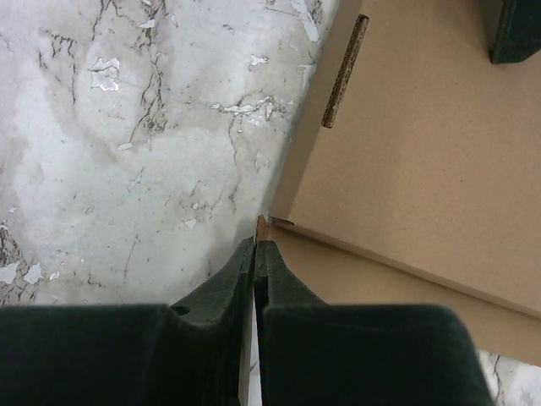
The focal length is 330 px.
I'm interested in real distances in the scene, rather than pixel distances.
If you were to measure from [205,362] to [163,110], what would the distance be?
4.97 inches

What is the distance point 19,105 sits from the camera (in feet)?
0.447

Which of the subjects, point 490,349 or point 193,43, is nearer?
point 193,43

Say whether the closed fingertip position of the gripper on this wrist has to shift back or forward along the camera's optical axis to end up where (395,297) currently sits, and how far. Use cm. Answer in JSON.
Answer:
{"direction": "forward", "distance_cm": 1.9}

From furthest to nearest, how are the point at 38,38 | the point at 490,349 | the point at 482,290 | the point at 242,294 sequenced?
the point at 490,349
the point at 482,290
the point at 38,38
the point at 242,294

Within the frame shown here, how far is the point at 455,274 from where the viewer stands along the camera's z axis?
0.510ft

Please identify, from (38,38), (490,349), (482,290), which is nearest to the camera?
(38,38)

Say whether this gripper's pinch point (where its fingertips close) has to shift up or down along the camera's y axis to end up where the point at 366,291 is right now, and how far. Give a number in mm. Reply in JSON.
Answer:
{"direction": "down", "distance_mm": 25}

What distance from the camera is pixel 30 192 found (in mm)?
139

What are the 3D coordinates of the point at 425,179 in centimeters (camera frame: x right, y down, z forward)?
(7.0, -1.1, 15.1)

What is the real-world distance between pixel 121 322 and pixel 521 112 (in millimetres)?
195

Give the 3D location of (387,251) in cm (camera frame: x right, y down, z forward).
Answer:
(5.2, 2.1, 14.9)

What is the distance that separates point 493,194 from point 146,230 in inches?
6.46

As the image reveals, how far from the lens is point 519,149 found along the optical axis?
0.161 m

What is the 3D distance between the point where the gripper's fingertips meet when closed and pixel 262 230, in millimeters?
13

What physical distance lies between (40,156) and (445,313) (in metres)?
0.160

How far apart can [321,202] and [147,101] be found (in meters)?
0.090

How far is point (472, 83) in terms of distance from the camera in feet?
0.507

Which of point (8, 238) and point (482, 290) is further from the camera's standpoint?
point (482, 290)

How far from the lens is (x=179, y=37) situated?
150mm

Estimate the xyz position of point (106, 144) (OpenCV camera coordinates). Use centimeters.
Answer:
(-7.3, -2.6, 14.5)

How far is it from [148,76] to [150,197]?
0.054 metres

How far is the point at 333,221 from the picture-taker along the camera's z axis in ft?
0.475

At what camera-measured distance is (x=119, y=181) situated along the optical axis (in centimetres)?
14.7

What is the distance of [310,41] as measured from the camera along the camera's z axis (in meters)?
0.164

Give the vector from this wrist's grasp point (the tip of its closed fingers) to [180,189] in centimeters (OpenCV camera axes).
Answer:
(-3.6, -2.5, 0.5)
